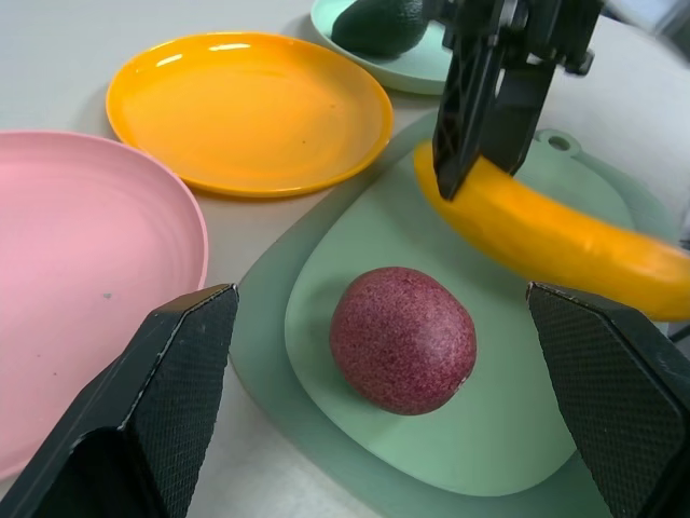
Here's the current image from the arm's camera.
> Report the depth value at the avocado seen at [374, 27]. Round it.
It's roughly 37 centimeters from the lens.
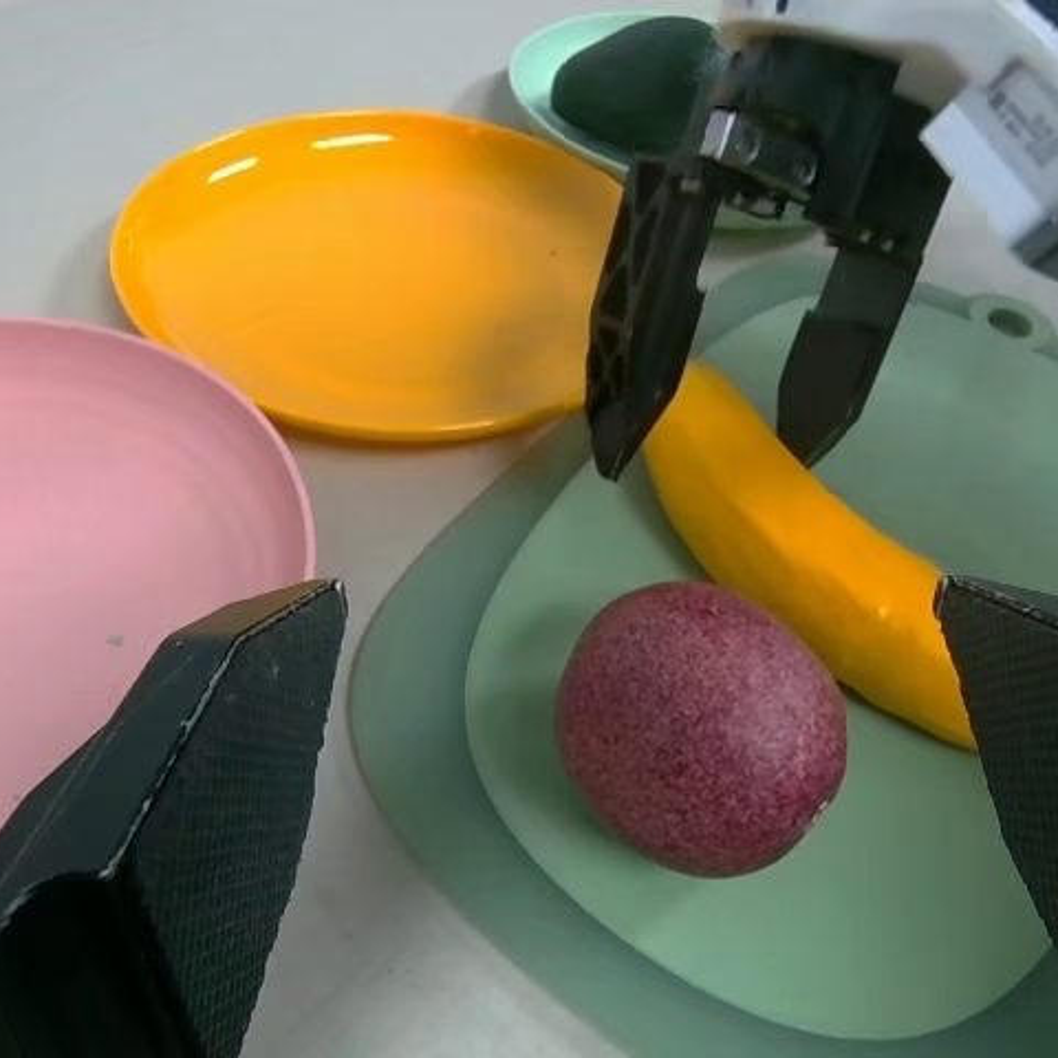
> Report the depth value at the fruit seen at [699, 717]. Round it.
It's roughly 16 centimeters from the lens.
